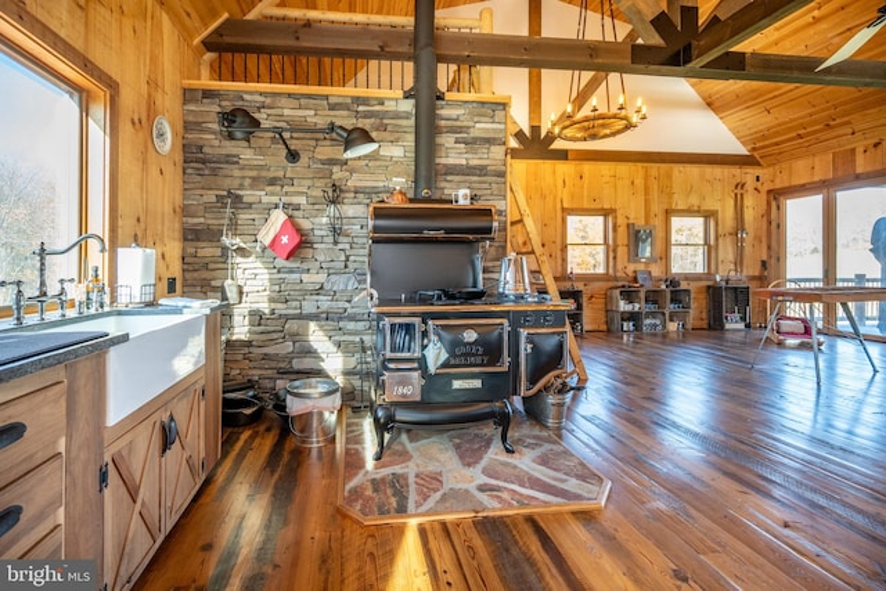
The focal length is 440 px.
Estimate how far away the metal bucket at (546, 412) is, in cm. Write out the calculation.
Edge pixels: (522, 400), (571, 400)
True size: about 33.9 cm
Size in the image = 571 - 522 = 49 px
Distance from the camera = focal length * true size / size in the image = 440 * 33.9 / 49 = 304.4 cm
